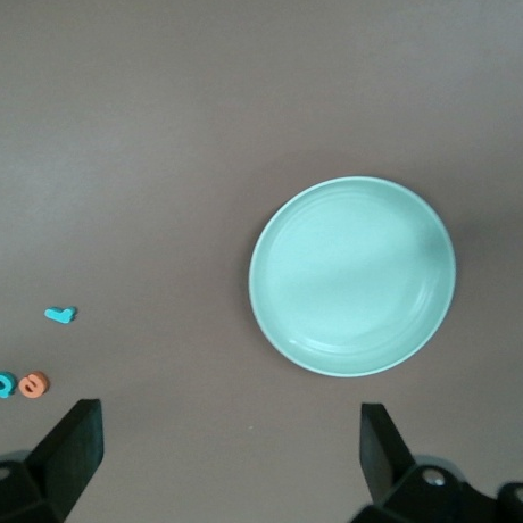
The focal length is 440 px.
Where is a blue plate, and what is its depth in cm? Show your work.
Position in the image: (354, 270)
Edge pixels: (249, 276), (455, 276)
Size in the image = 455 - 249 = 206 px
Real size ≈ 19.8 cm
Depth = focal length · real size / size in the image = 440 · 19.8 / 206 = 42.3 cm
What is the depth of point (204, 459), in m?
0.485
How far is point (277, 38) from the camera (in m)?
0.400
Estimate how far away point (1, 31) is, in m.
0.395
